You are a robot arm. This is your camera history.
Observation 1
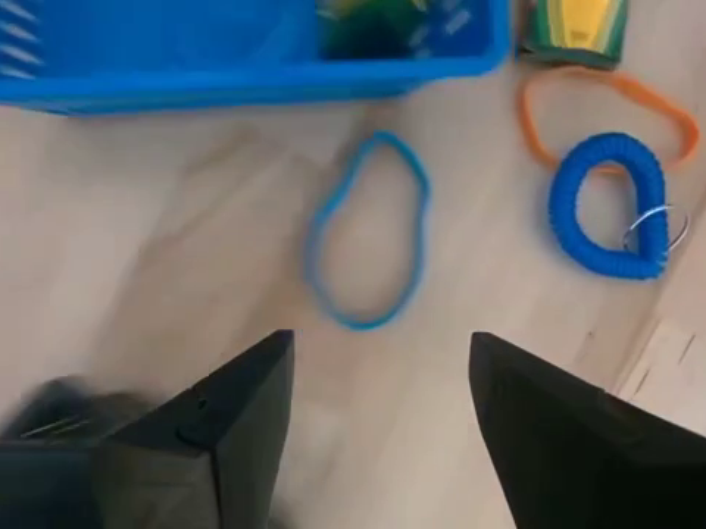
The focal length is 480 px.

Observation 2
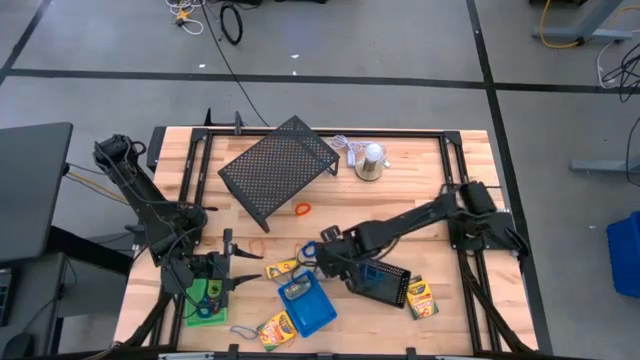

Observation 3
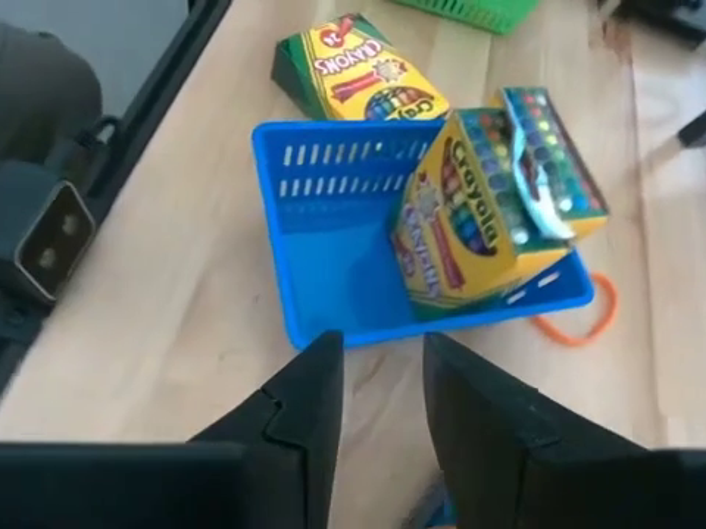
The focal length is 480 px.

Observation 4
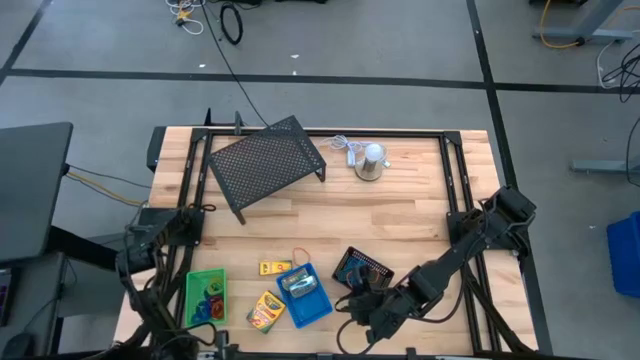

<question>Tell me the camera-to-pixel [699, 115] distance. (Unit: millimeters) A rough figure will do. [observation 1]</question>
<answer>About 191 mm.</answer>
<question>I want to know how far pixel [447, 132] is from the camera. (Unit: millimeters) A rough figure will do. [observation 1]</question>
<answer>About 180 mm.</answer>
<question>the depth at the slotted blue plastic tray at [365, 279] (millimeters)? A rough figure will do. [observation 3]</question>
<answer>About 271 mm.</answer>
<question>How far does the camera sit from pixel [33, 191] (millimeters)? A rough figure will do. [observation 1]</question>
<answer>About 166 mm.</answer>
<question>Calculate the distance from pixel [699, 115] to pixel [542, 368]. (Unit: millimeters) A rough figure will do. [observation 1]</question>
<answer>About 168 mm.</answer>
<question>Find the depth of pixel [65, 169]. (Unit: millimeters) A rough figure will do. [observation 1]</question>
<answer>About 167 mm.</answer>
